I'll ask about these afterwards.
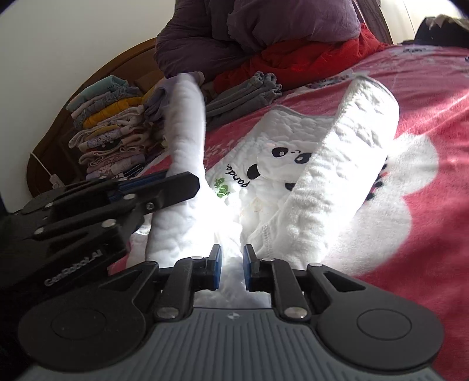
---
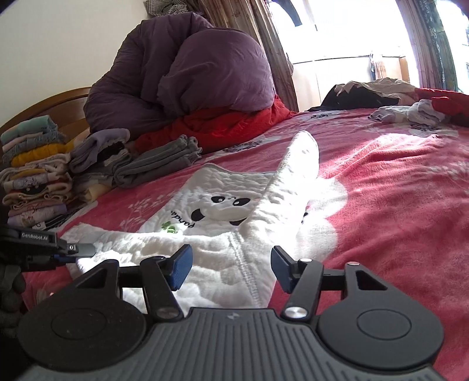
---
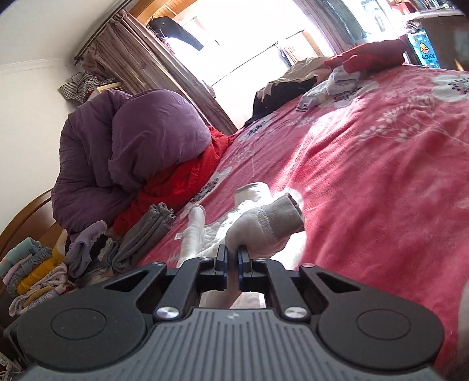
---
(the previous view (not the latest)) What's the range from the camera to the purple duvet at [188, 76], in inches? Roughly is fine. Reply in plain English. The camera's distance to the purple duvet at [188, 76] comes out to 25 inches.
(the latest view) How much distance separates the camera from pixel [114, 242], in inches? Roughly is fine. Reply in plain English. The depth at pixel [114, 242] is 26 inches.
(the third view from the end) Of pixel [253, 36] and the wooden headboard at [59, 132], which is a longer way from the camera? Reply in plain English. Depth comparison of pixel [253, 36] and the wooden headboard at [59, 132]: the farther is the wooden headboard at [59, 132].
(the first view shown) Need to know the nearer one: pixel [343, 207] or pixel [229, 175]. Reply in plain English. Between pixel [343, 207] and pixel [229, 175], the one more in the foreground is pixel [343, 207].
